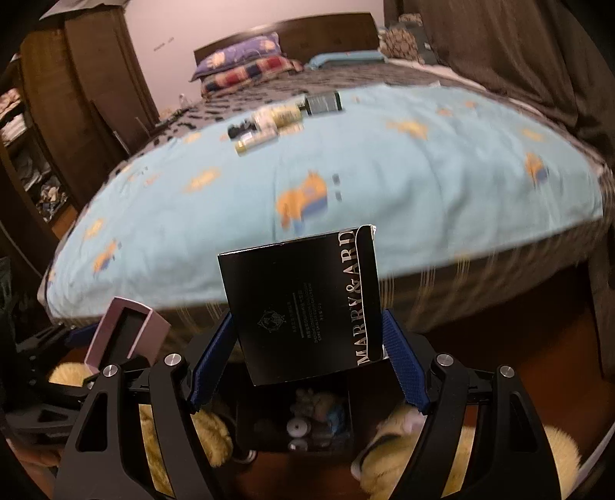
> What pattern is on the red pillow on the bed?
Plaid
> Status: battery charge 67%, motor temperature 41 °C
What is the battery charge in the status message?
The battery charge is 67%.
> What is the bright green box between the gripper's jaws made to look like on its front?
The box is black, not green
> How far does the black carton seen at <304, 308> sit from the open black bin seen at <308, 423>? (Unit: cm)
47.4
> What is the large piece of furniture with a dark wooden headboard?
A bed
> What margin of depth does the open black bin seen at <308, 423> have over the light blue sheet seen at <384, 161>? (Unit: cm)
21.4
